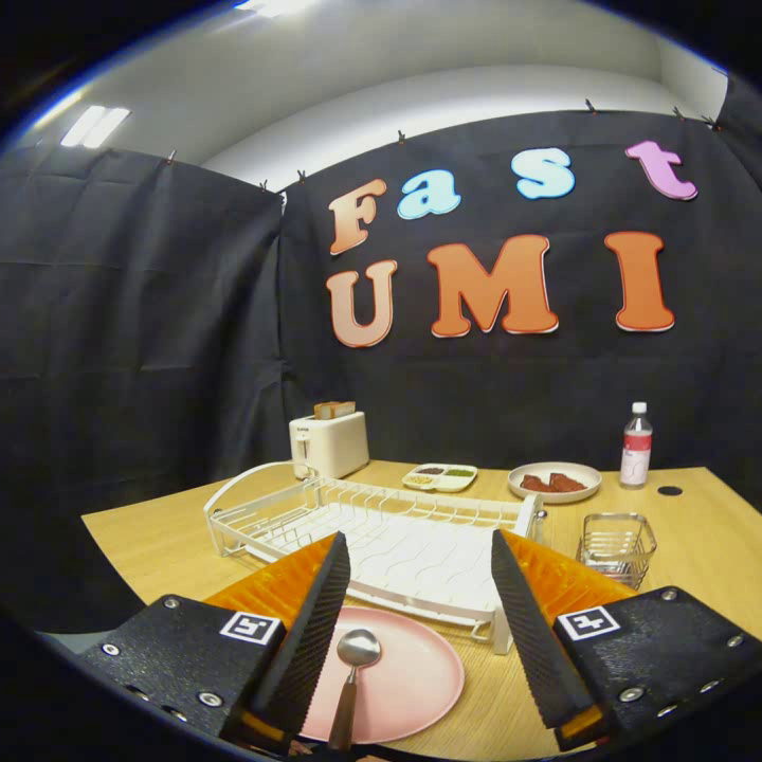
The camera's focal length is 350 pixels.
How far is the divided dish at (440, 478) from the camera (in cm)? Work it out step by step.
Real size ≈ 16.0 cm
Opposite edges: (402, 478), (475, 478)
Apparent size = 475 − 402 = 73 px
Depth = focal length × real size / apparent size = 350 × 16.0 / 73 = 76.7 cm
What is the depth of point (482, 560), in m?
0.389
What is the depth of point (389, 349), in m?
1.049
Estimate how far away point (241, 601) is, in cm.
7.8
